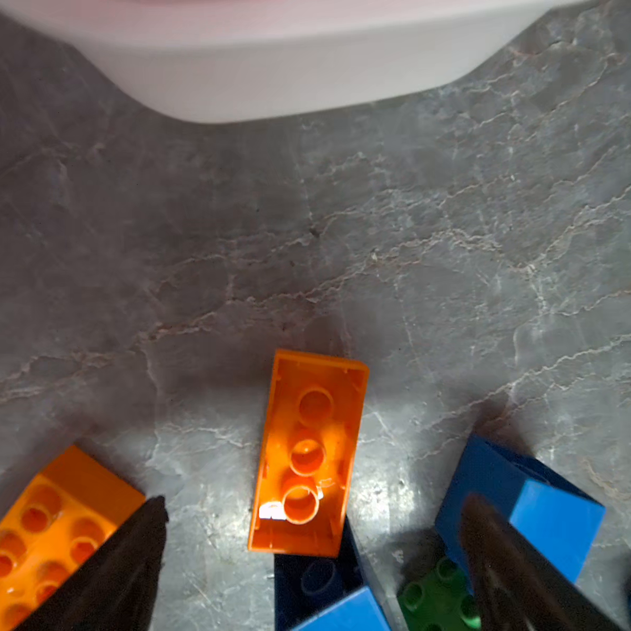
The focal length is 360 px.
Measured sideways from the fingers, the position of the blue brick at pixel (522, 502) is 0.067m right.
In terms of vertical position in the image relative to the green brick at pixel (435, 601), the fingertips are further up.
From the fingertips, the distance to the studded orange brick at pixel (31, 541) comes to 0.086m.
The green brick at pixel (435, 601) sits 0.081m from the gripper's fingertips.
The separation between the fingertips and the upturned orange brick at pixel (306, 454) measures 0.029m.
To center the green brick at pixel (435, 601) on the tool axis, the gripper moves 0.047m right and 0.065m down.
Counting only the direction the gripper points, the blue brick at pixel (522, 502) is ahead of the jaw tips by 0.013m.
